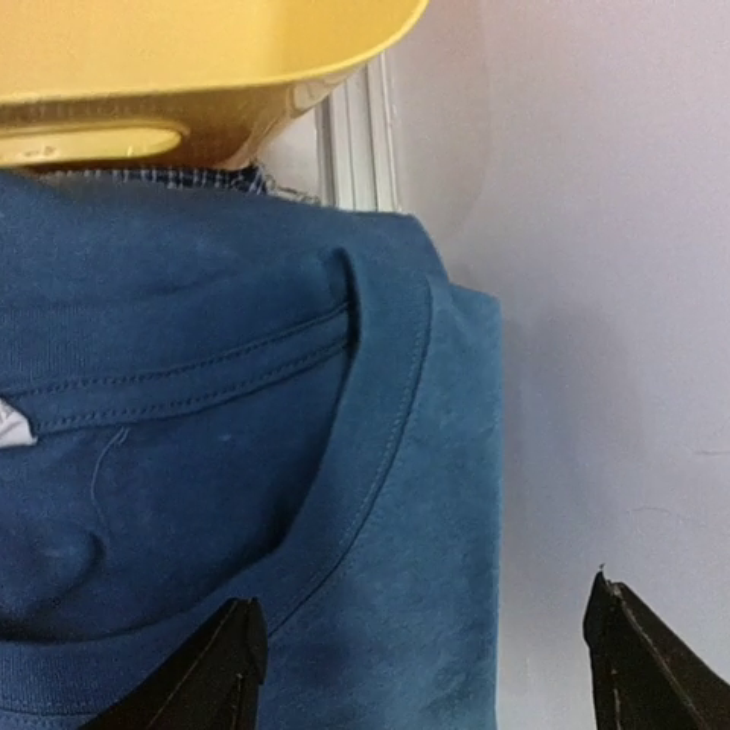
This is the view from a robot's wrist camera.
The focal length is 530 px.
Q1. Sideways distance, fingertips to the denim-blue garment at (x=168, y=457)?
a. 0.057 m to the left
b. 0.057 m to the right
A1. a.

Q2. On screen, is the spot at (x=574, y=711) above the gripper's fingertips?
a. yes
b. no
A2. b.

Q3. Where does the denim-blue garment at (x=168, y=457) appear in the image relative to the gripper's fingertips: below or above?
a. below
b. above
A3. b.

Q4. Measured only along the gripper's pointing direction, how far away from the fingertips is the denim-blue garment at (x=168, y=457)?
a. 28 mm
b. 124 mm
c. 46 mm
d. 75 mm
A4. a.

